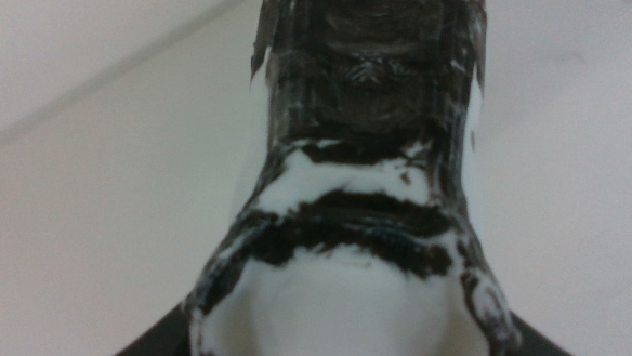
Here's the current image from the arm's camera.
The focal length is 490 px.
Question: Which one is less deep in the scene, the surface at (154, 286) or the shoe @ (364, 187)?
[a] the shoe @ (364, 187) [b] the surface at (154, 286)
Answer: [a]

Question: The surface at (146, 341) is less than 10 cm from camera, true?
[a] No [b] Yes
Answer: [b]

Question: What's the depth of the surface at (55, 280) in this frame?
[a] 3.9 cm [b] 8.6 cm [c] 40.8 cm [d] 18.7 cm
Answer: [d]

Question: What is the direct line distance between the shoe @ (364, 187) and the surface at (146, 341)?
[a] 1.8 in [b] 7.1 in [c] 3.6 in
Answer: [a]

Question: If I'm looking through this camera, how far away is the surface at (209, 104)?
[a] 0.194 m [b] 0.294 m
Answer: [a]

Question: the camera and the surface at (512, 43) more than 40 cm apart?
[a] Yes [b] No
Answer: [b]

